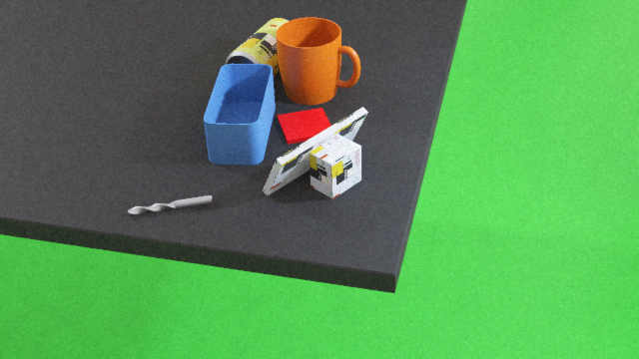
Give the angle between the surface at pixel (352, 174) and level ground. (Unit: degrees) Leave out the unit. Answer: 90
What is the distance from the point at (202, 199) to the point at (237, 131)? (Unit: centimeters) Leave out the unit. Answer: 10.2
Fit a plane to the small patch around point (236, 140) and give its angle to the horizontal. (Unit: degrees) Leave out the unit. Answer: 90
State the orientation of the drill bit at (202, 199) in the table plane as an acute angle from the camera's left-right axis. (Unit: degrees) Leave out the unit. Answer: 12
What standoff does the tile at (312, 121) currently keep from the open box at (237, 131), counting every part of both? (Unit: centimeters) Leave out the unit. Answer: 0.6
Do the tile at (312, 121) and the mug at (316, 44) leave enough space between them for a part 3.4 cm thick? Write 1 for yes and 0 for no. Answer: 0
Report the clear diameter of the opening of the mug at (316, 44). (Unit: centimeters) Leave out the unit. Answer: 8.7
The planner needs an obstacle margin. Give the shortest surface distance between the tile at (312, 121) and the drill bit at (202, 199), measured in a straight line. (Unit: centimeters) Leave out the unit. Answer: 14.7
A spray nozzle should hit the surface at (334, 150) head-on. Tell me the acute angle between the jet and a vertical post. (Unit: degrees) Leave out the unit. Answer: 0
